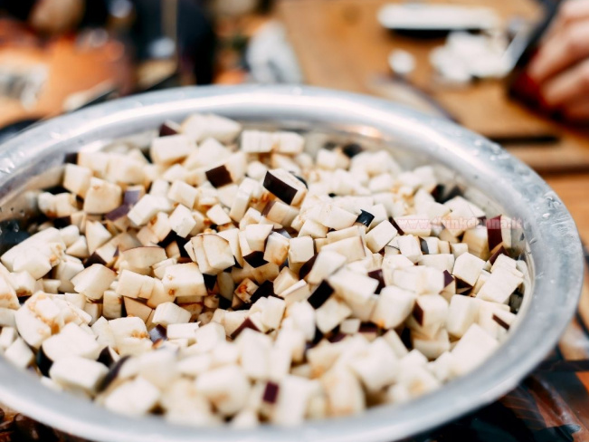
Query: Quick one: depth of the eggplant cube with purple skin at pixel (x=78, y=373)?
A: 31.9cm B: 65.0cm
Result: A
Query: Depth estimate for the spot at pixel (x=76, y=385), please.
A: 31.8cm B: 18.9cm C: 6.6cm D: 11.2cm
Result: A
Query: Order the spot at pixel (x=477, y=389) and the spot at pixel (x=214, y=283) by distance to the camera: which is closest?
A: the spot at pixel (x=477, y=389) B: the spot at pixel (x=214, y=283)
Result: A
